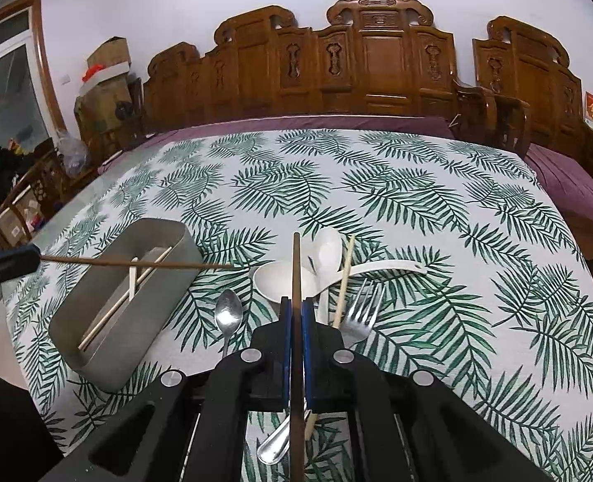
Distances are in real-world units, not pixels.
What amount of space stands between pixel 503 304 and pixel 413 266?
11.2 cm

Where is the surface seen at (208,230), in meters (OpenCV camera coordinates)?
(-0.128, -0.015, 0.355)

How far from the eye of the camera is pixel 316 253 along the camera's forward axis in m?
0.287

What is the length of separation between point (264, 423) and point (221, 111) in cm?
160.0

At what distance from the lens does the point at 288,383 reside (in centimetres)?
7.1

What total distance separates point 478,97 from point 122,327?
3.049 ft

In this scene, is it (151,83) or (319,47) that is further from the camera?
(151,83)

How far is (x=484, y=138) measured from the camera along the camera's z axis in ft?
1.701

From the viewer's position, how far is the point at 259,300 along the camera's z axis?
0.250 m

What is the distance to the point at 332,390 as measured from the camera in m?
0.068

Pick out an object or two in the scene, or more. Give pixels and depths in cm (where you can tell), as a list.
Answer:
- grey tray (132, 328): 19.7 cm
- brown chopstick (296, 295)

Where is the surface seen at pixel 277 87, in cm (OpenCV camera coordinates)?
(-10.1, -82.7, 119.3)

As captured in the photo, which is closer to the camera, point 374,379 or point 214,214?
point 374,379

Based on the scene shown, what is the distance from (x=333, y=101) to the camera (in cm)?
112.5

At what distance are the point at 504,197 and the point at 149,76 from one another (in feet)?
7.348

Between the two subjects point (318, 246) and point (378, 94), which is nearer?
point (318, 246)

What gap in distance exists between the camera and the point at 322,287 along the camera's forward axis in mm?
242

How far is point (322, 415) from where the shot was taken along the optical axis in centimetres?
15.8
